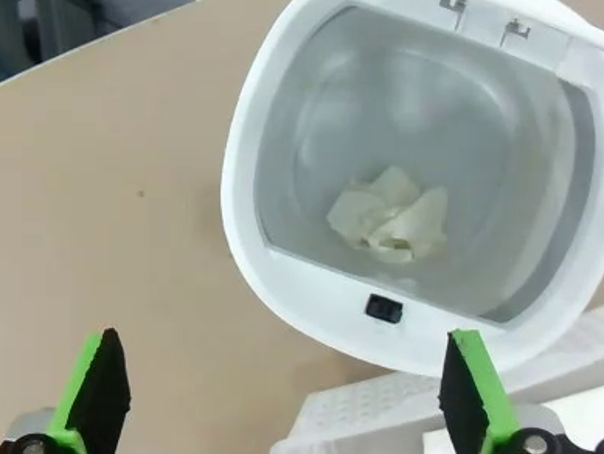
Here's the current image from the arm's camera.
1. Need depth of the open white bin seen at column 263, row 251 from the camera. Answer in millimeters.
The depth is 183 millimeters.
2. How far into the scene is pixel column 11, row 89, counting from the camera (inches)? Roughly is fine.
It's roughly 13 inches from the lens.
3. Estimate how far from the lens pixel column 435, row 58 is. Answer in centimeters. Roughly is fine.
Roughly 28 centimeters.
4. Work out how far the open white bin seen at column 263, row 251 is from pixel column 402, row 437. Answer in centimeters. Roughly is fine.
Roughly 20 centimeters.
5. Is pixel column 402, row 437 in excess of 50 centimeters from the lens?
Nope
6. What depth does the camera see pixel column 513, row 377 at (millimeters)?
Roughly 242 millimeters.
